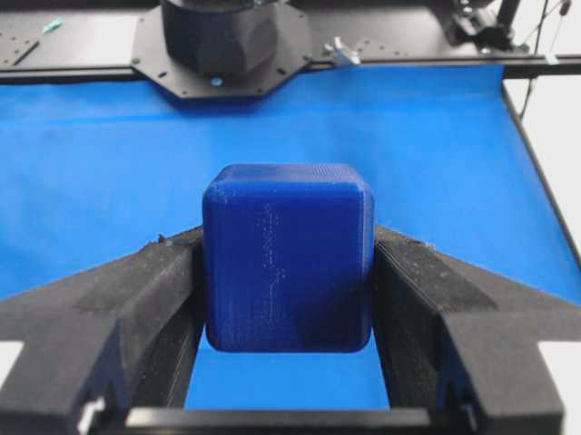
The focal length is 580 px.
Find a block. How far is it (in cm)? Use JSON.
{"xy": [290, 256], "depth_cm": 11.4}
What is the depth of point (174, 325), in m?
0.135
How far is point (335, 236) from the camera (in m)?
0.115
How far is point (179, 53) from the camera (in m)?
0.621
